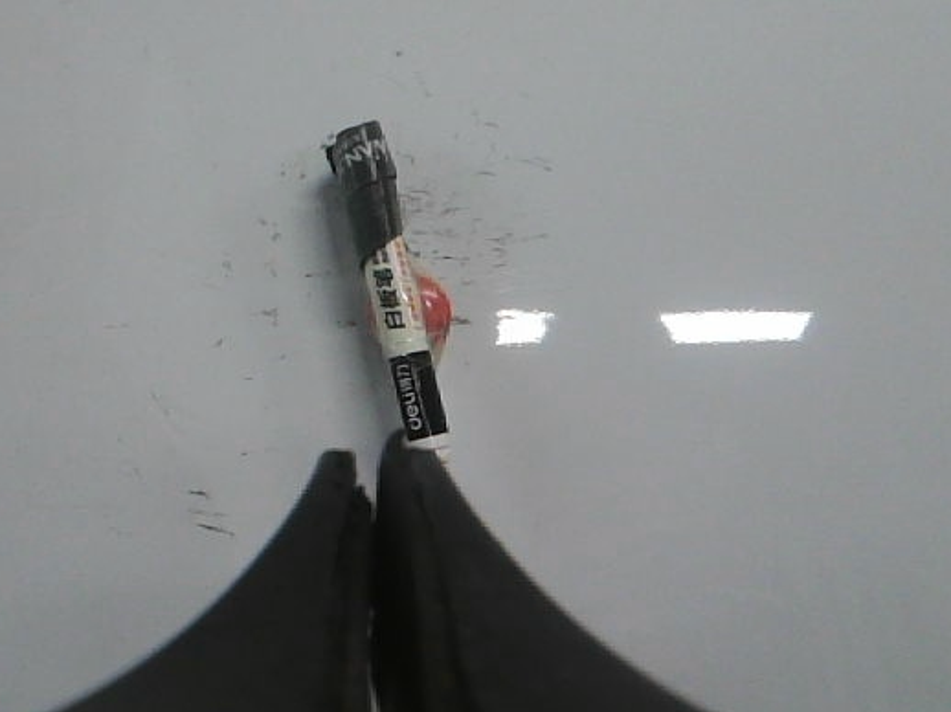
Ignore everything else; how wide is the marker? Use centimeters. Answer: around 1.6 centimetres
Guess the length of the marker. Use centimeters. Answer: around 11.6 centimetres
